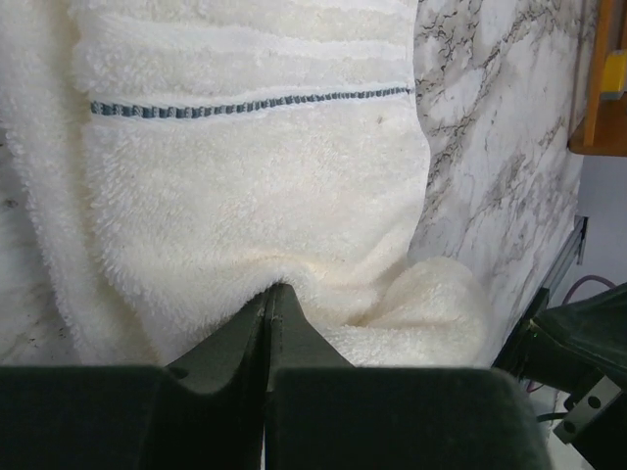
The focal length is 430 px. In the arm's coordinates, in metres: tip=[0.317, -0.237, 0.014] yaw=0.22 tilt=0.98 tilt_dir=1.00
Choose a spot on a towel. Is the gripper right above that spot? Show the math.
Towel: pixel (216, 139)
Where the gripper would land: (256, 287)
Error right in the image ≈ -0.024 m
Error up in the image ≈ 0.053 m
Image right, in the arm's axes = (cos(yaw), sin(yaw)) = (cos(0.22), sin(0.22)) = (0.976, 0.218)
Image up, in the arm's axes = (-sin(yaw), cos(yaw)) = (-0.218, 0.976)
Move = error right * image right + error up * image up = -0.024 * (0.976, 0.218) + 0.053 * (-0.218, 0.976) = (-0.035, 0.046) m
Goal = tip + move = (0.317, -0.237) + (-0.035, 0.046) = (0.282, -0.191) m
Length of the move = sqrt((-0.035)^2 + 0.046^2) = 0.058 m
Lined up (within 0.02 m)? 0.058 >= 0.02, so no
